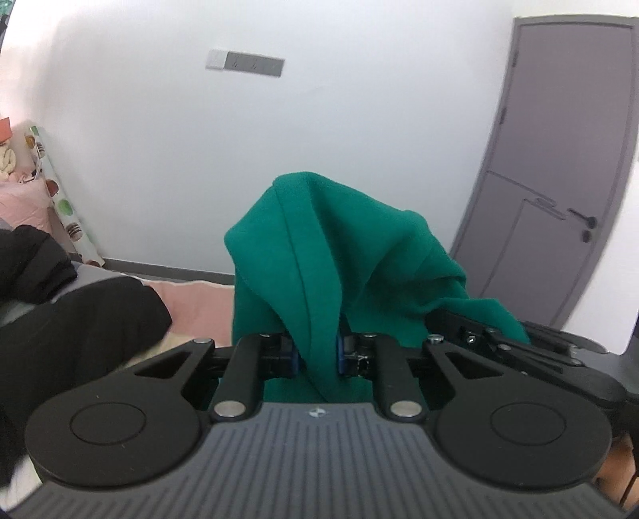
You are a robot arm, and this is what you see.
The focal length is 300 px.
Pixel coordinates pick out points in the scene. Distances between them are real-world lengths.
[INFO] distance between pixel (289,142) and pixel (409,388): 1.4 metres
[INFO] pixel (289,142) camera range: 1.3 metres
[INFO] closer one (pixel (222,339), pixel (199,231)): pixel (222,339)
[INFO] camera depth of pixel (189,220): 1.4 metres
